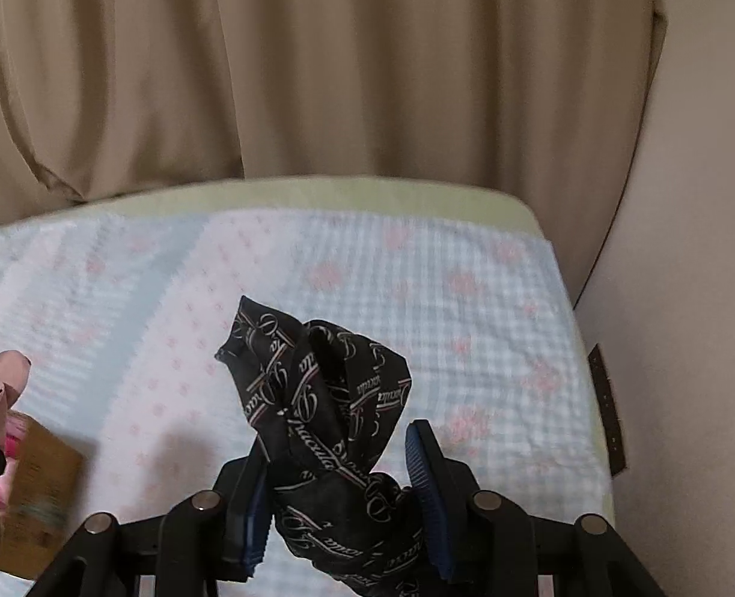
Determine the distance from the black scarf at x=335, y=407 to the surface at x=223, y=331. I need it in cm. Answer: 35.0 centimeters
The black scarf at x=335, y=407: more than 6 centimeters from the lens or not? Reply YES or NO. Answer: YES
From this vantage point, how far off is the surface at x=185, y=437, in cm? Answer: 32.1 centimeters
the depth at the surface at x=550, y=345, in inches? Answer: 15.3 inches
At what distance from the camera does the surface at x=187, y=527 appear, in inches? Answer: 2.3 inches
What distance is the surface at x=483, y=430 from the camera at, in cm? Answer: 32.2 centimeters
